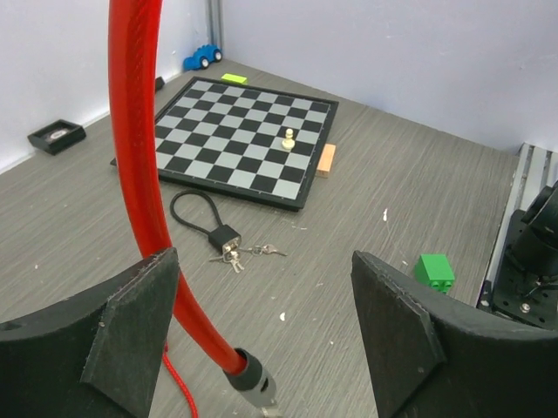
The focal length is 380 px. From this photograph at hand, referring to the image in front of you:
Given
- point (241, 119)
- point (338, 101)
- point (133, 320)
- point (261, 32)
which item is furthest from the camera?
point (261, 32)

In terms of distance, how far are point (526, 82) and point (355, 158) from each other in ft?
1.04

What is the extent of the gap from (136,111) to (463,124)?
765 mm

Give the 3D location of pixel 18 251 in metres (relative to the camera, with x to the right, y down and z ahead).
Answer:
(-0.346, 0.056, 0.488)

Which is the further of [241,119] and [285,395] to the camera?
[241,119]

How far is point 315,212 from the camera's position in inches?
22.23

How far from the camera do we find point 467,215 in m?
0.58

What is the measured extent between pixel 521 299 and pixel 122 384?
0.51 m

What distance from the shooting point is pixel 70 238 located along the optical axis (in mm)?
508

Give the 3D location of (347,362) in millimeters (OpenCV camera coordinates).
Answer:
(74, 167, 408)

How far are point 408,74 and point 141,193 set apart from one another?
736mm

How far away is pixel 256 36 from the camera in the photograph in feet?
2.88

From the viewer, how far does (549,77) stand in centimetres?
62.8

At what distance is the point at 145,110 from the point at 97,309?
5.9 centimetres

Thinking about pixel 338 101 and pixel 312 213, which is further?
pixel 338 101

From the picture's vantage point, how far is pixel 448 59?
692mm

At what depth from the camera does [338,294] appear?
0.47 m

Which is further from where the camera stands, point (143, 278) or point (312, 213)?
point (312, 213)

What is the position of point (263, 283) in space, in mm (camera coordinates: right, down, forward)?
(-19, 94, 473)

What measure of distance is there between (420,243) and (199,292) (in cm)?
31.0

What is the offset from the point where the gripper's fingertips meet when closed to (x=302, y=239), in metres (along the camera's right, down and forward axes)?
(0.040, 0.024, 0.378)

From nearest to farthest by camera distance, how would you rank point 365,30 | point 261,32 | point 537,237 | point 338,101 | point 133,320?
point 133,320 → point 537,237 → point 365,30 → point 338,101 → point 261,32

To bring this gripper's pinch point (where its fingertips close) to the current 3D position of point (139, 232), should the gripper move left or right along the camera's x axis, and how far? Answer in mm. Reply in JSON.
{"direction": "left", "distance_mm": 43}

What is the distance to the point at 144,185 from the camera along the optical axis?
12.3 cm

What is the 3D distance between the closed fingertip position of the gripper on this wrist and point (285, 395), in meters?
0.29

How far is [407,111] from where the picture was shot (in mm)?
790

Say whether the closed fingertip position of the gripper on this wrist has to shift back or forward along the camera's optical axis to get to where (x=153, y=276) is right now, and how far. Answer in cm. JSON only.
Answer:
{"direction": "back", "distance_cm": 3.1}
